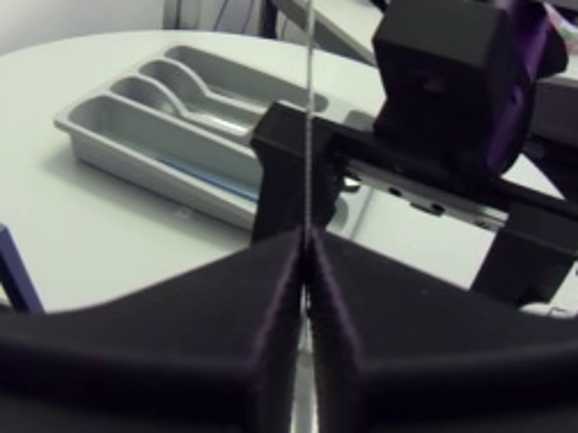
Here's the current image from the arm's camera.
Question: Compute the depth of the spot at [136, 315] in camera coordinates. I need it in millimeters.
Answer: 56 mm

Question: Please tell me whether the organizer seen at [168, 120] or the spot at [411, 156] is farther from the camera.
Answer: the organizer seen at [168, 120]

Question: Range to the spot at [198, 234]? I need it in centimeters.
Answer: 54.2 cm

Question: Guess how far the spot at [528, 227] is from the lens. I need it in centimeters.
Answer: 17.8 cm

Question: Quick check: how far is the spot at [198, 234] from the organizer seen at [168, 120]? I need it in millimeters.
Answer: 150 mm

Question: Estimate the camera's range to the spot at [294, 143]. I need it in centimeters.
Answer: 21.6 cm

